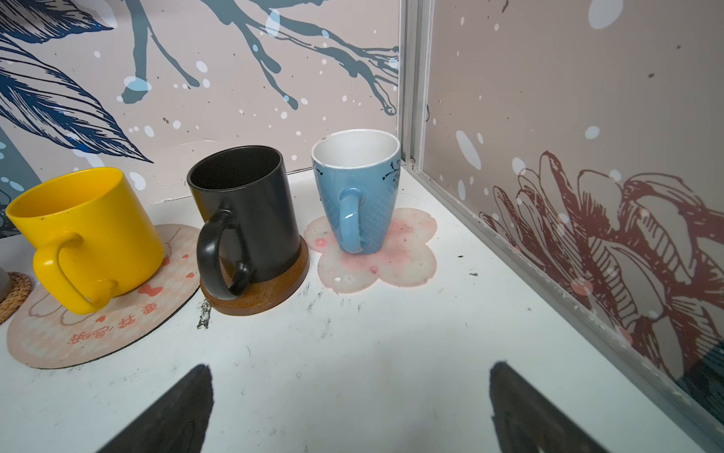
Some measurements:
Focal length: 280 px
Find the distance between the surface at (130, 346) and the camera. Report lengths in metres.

Approx. 0.231 metres

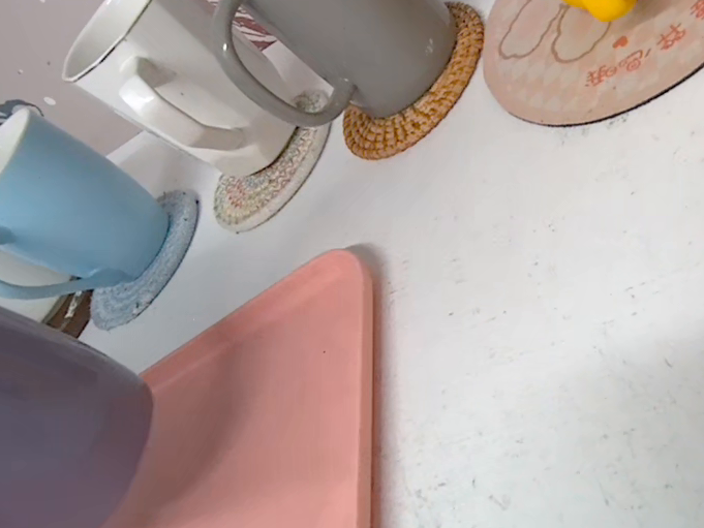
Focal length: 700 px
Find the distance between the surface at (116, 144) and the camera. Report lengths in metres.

Approx. 0.839 metres

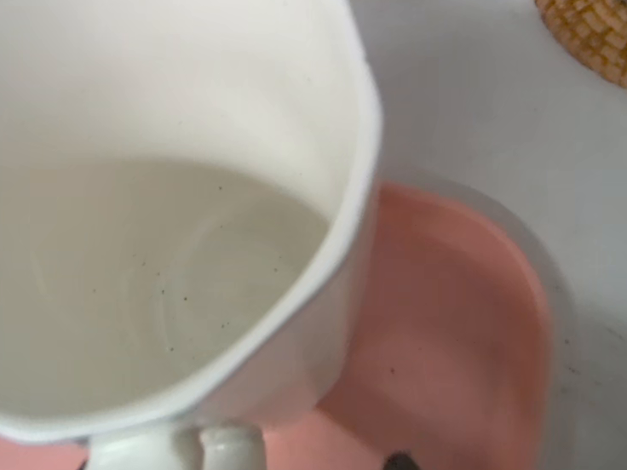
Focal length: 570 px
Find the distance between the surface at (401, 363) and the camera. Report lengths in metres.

Approx. 0.176 metres

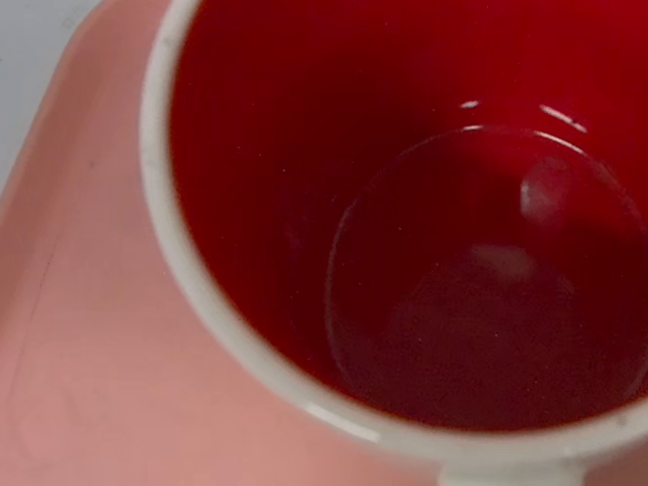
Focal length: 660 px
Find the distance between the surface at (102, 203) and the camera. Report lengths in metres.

Approx. 0.196 metres

